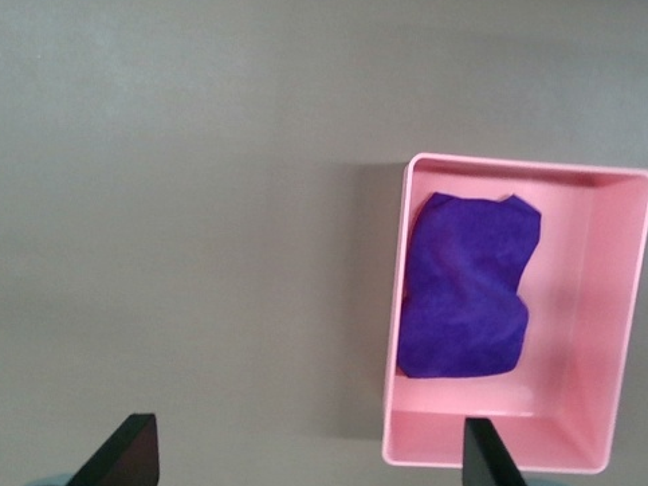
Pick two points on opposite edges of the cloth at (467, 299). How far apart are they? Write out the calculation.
Real size ≈ 20.9 cm
Edges: (460, 376), (477, 199)
Size in pixels = √((477 - 460)² + (376 - 199)²) = 178 px
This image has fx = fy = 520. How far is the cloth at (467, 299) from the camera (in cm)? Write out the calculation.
Depth = focal length × real size / size in pixels = 520 × 20.9 / 178 = 61.1 cm
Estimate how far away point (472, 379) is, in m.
0.63
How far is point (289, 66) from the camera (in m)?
0.57
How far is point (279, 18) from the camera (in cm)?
55.8
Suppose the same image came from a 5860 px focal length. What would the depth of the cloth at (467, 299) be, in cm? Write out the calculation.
Depth = focal length × real size / size in pixels = 5860 × 20.9 / 178 = 688.1 cm
